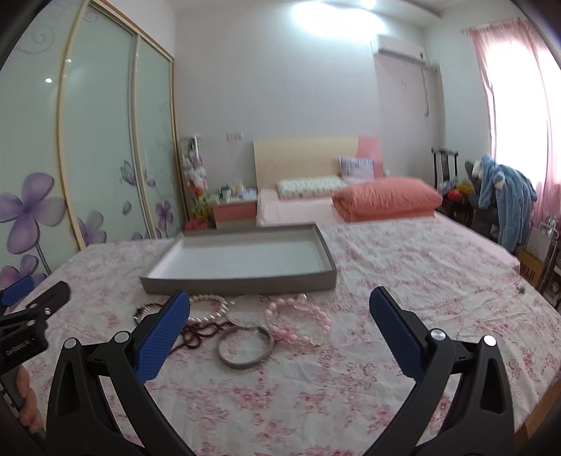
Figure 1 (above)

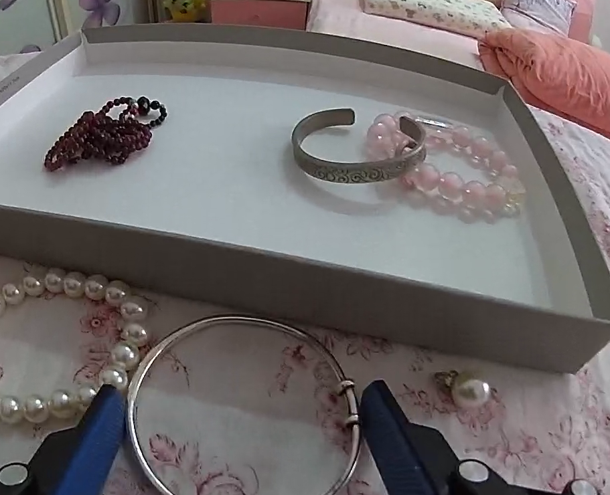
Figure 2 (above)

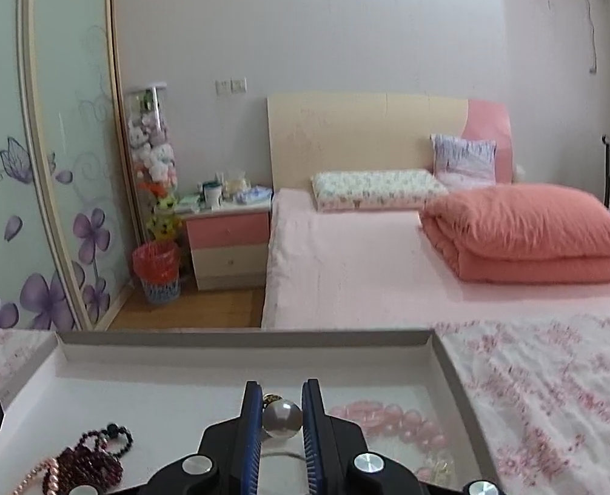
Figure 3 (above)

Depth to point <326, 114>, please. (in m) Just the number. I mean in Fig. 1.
2.15

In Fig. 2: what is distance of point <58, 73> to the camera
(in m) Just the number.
0.25

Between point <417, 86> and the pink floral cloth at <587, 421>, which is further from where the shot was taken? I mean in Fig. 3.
point <417, 86>

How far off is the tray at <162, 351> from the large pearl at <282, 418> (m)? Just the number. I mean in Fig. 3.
0.18

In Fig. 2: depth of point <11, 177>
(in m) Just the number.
0.18

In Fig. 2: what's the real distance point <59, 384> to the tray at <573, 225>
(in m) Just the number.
0.21

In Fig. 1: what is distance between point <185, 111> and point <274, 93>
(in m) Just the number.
1.02

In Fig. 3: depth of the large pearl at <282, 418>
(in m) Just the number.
0.12

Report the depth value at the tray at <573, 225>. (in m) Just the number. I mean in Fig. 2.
0.16

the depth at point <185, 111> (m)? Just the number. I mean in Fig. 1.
2.02

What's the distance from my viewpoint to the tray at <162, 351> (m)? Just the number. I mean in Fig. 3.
0.27

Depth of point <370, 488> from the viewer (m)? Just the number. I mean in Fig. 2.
0.10

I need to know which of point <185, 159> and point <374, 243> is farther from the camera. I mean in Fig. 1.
point <185, 159>

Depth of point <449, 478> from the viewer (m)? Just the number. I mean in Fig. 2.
0.07

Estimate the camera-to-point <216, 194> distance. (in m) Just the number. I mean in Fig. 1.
2.35

